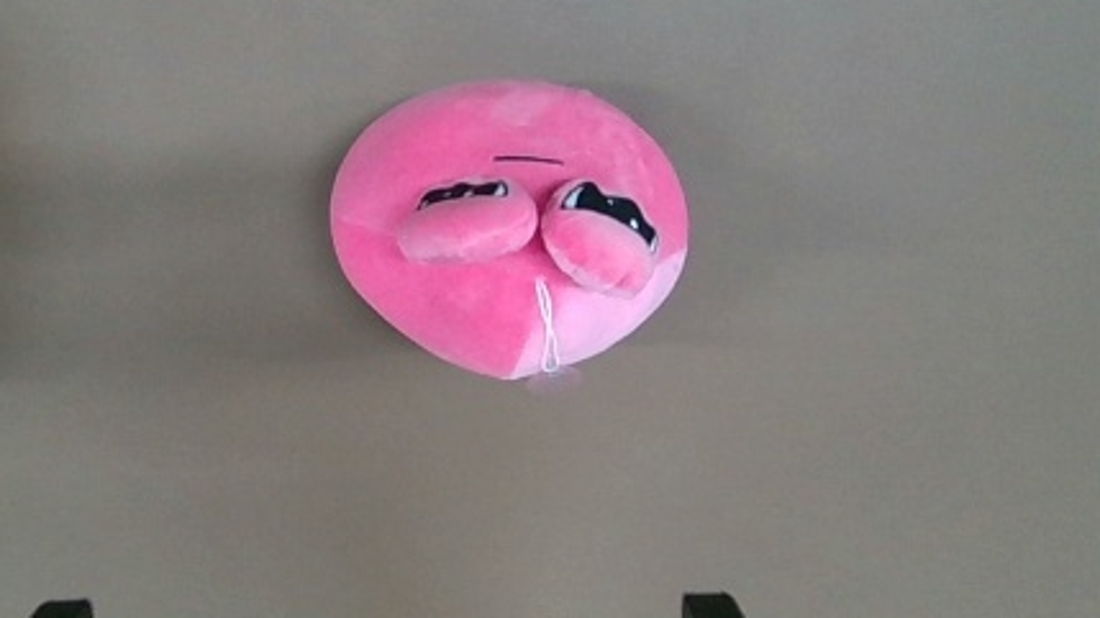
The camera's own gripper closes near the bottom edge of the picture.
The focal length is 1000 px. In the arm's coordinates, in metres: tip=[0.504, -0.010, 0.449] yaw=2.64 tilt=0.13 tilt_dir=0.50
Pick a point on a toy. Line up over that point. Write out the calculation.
Toy: at (508, 216)
Going straight down, the gripper lands at: (468, 250)
Offset right in the image ≈ 0.017 m
Offset up in the image ≈ 0.014 m
Image right, in the arm's axes = (cos(yaw), sin(yaw)) = (cos(2.64), sin(2.64)) = (-0.877, 0.481)
Image up, in the arm's axes = (-sin(yaw), cos(yaw)) = (-0.481, -0.877)
Move = offset right * image right + offset up * image up = 0.017 * (-0.877, 0.481) + 0.014 * (-0.481, -0.877) = (-0.022, -0.004) m
Target = tip + move = (0.504, -0.010) + (-0.022, -0.004) = (0.482, -0.014) m
Length of the move = sqrt((-0.022)^2 + (-0.004)^2) = 0.022 m
Lined up before the move (within 0.02 m)? 0.022 >= 0.02, so no
